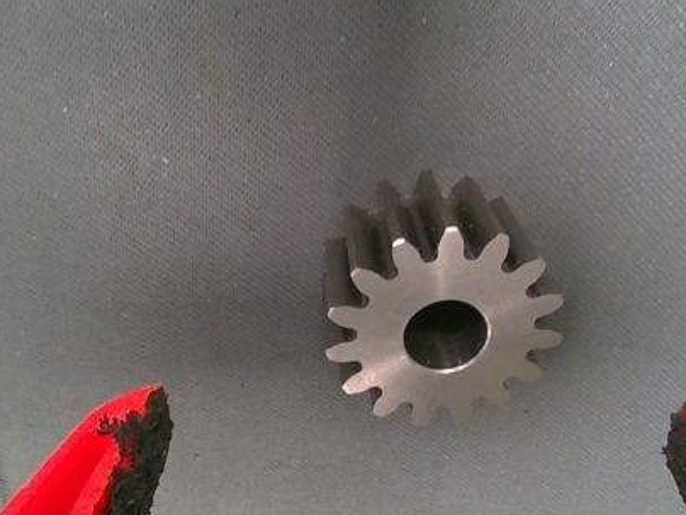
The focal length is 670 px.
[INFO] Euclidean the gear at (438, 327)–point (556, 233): 3.5 cm
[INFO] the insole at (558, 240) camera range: no insole in view
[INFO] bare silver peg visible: no
